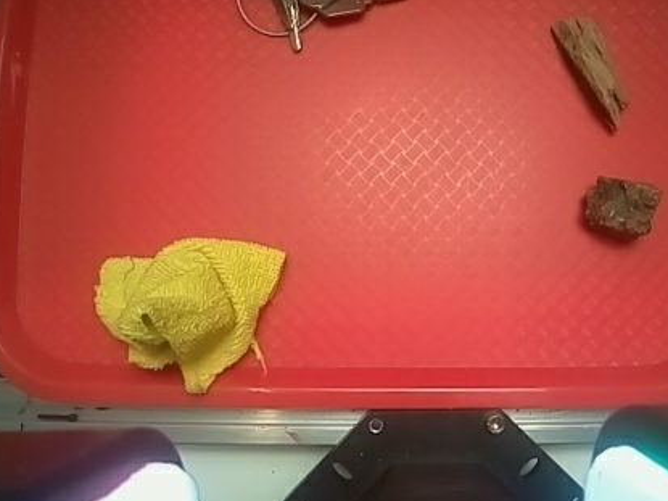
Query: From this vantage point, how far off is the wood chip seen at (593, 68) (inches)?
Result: Close to 11.2 in.
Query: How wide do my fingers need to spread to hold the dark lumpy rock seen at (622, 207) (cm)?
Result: I'd say 3.8 cm.
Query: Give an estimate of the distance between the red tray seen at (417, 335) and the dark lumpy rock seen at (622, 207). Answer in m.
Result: That's roughly 0.129 m.
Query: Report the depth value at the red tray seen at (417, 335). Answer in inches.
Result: 11.3 in.
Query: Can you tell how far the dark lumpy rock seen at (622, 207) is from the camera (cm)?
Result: Estimated at 27.9 cm.
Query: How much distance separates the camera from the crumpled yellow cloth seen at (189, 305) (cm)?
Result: Somewhere near 24.9 cm.
